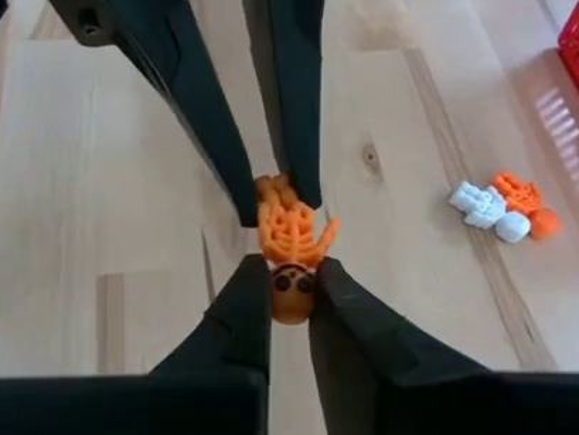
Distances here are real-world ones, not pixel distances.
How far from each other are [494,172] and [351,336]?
18.8cm

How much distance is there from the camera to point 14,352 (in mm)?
164

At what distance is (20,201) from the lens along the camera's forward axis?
0.613ft

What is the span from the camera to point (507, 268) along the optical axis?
8.31 inches

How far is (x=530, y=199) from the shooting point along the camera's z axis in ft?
0.704

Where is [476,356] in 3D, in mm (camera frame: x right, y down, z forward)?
(75, 56, 192)

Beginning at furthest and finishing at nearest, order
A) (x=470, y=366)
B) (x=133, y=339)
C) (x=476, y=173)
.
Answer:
1. (x=476, y=173)
2. (x=133, y=339)
3. (x=470, y=366)

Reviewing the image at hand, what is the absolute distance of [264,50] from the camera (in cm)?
11.2

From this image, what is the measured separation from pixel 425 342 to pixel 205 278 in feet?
0.424

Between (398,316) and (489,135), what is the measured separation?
0.192 meters

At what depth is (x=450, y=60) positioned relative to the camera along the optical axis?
0.260 metres

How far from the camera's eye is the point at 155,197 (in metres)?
0.198

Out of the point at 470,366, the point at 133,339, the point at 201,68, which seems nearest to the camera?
the point at 470,366

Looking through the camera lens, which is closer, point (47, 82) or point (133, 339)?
point (133, 339)

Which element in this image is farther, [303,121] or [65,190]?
[65,190]

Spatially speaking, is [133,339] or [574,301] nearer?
[133,339]

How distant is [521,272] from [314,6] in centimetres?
16.1

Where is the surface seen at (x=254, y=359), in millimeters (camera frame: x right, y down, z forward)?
(-5, 19, 63)

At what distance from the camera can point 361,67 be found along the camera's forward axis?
24.8 centimetres

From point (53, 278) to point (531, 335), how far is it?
198 millimetres

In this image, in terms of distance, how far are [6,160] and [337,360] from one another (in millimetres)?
182

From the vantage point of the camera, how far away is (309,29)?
0.344ft

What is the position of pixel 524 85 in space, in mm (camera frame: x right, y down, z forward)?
(129, -73, 260)
